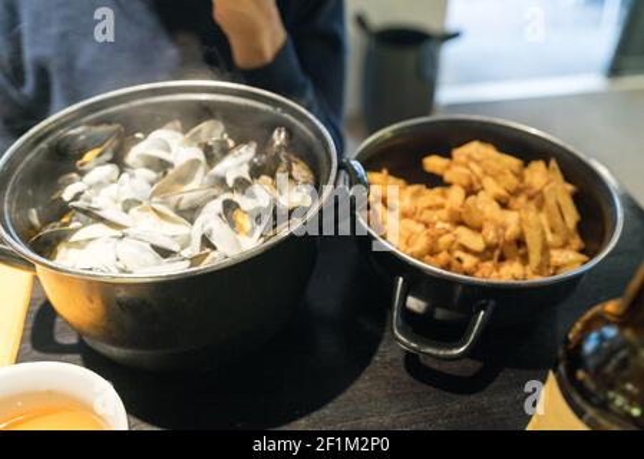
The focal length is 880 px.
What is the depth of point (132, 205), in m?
0.574
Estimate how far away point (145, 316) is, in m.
0.501
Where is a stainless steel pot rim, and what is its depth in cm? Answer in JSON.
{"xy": [532, 132], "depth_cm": 65.5}
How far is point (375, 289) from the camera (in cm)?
62.7
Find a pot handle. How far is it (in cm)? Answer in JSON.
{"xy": [432, 344], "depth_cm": 53.6}
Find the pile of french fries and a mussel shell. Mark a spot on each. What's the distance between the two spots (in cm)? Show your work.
Pile of french fries: at (484, 214), depth: about 60.1 cm
Mussel shell: at (88, 139), depth: about 59.2 cm
Offset in the image plane: about 27.2 cm
Depth offset = 60.1 - 59.2 = 0.9 cm
Distance = sqrt(offset in the image plane^2 + depth offset^2) = sqrt(27.2^2 + 0.9^2) = 27.2 cm
